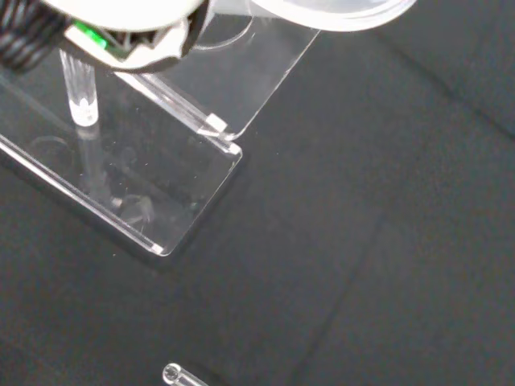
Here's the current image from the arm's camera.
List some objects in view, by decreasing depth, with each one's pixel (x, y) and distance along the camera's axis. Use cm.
clear acrylic rack: [146, 155]; 33.7 cm
clear plastic container: [97, 142]; 33.1 cm
clear plastic tube: [79, 75]; 27.1 cm

